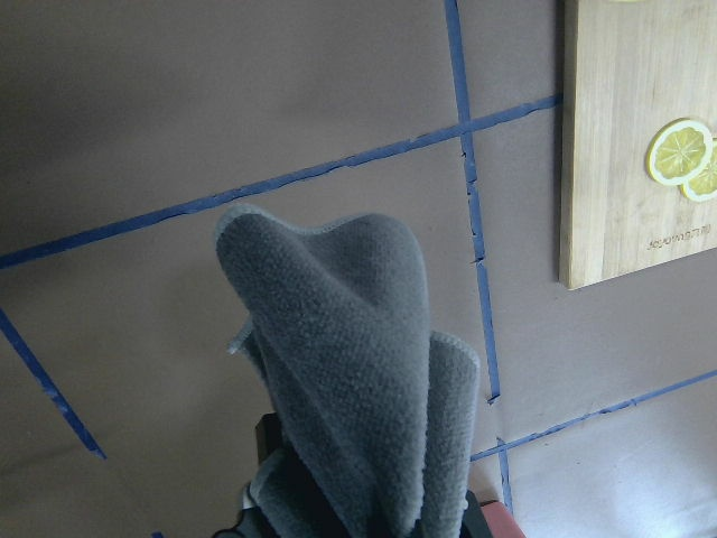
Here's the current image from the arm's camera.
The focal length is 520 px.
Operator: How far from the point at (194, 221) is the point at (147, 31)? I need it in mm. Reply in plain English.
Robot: roughly 136 millimeters
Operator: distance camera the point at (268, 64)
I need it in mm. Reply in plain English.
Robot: The camera is 366 millimeters from the point at (268, 64).
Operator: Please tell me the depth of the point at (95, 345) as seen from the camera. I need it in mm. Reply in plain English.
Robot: About 438 millimeters.
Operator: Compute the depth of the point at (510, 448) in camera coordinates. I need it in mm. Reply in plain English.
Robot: 629 millimeters from the camera.
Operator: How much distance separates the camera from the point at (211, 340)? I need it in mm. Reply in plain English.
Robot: Around 462 millimeters.
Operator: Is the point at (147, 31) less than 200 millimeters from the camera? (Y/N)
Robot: N
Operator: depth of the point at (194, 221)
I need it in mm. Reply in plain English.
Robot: 408 millimeters.
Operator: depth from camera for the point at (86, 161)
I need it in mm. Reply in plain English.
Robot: The camera is 369 millimeters from the point at (86, 161).
